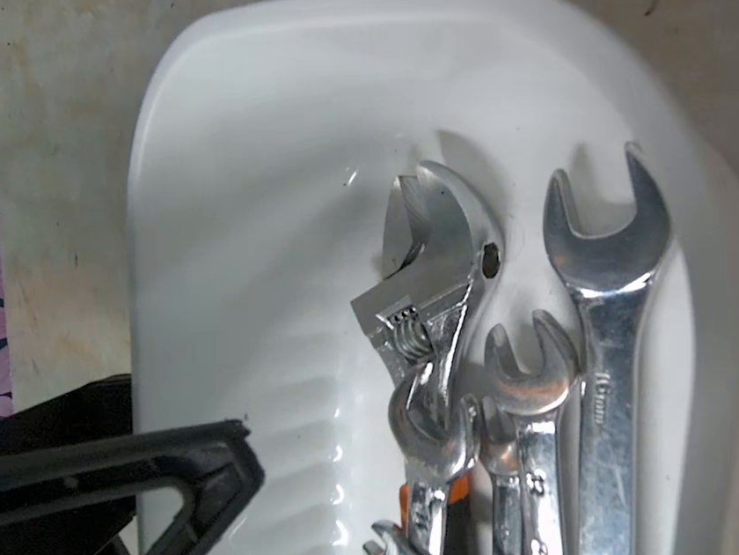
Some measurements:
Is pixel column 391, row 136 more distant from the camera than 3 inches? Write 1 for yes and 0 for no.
1

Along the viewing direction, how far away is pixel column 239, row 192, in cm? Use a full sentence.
The range from the camera to pixel column 239, row 192 is 16.8 centimetres.

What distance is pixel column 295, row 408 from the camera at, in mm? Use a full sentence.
From the viewpoint of this photo, pixel column 295, row 408 is 199 millimetres away.

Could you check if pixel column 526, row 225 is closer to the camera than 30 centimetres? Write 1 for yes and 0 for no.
1

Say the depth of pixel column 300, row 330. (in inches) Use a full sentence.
The z-distance from the camera to pixel column 300, row 330 is 7.6 inches.

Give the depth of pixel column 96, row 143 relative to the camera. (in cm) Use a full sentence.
The z-distance from the camera to pixel column 96, row 143 is 36.0 centimetres.

